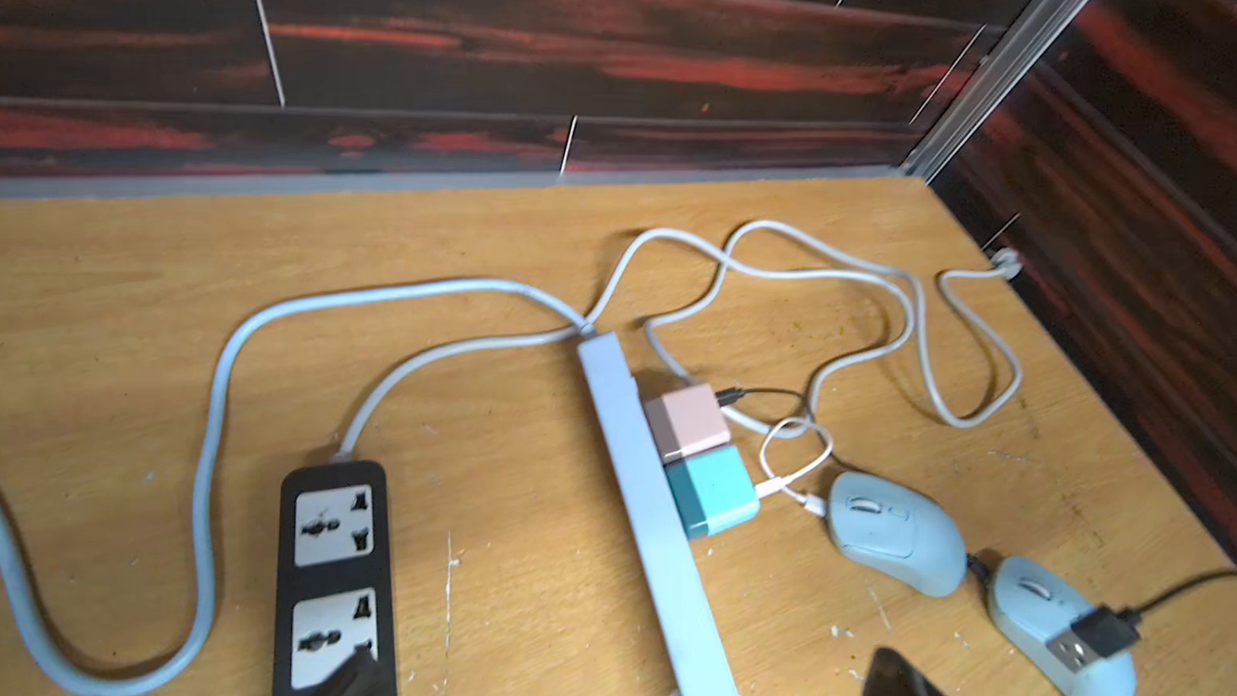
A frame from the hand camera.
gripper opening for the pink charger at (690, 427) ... 0.04 metres
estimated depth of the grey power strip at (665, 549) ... 0.29 metres
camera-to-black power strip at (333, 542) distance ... 0.26 metres
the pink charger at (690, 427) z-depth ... 0.32 metres
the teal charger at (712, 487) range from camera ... 0.30 metres
